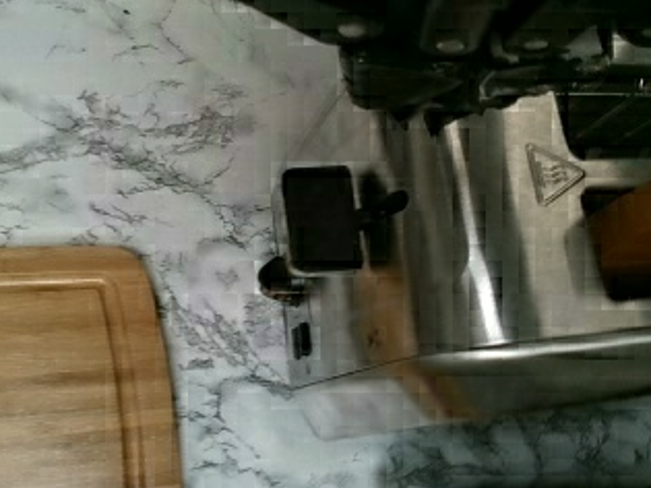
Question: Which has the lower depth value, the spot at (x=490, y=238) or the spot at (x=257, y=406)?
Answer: The spot at (x=490, y=238)

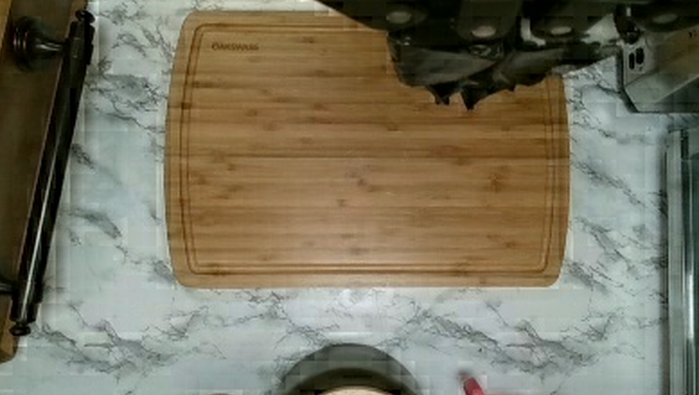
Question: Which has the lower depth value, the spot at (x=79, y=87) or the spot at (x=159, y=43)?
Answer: The spot at (x=79, y=87)

